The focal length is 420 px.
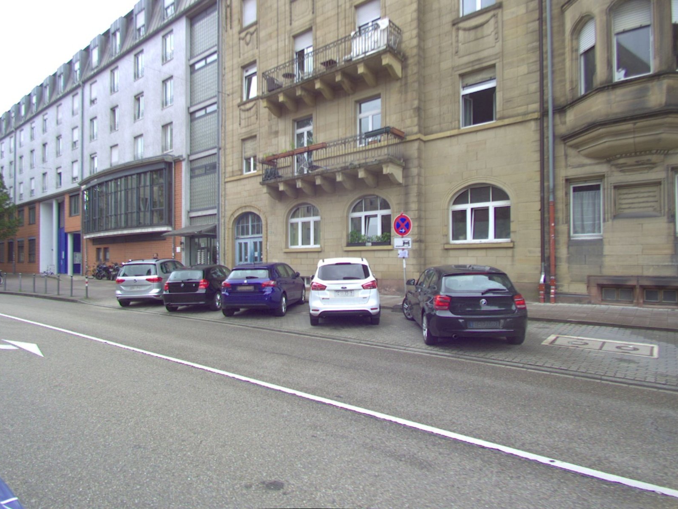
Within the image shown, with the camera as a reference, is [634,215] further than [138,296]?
No

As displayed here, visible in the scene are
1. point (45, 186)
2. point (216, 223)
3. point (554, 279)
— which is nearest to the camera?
point (554, 279)

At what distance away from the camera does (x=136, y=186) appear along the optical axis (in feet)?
84.6

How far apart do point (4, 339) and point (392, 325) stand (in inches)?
322

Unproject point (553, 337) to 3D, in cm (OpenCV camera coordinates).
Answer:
(414, 156, 852)

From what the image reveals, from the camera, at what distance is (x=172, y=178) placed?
81.1ft

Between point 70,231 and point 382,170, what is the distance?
101 feet

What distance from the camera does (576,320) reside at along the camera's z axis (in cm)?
985

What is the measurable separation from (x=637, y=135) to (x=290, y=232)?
1240 centimetres

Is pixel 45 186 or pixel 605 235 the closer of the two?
pixel 605 235

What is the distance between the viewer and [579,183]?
12498 millimetres

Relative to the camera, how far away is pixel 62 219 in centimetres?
3876

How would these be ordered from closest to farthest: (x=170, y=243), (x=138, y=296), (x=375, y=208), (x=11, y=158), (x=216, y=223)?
(x=138, y=296) → (x=375, y=208) → (x=216, y=223) → (x=170, y=243) → (x=11, y=158)

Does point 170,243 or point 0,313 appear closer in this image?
point 0,313

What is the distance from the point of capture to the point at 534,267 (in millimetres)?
12882

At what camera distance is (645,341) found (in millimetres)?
8080

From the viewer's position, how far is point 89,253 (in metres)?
32.0

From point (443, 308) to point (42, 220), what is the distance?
147 feet

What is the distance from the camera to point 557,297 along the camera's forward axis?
1243 centimetres

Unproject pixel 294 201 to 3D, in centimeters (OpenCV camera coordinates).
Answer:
(-193, -222, 1816)

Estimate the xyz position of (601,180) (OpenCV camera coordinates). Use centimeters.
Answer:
(716, -198, 1211)

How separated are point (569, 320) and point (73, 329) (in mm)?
11396

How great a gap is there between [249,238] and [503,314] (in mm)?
15526
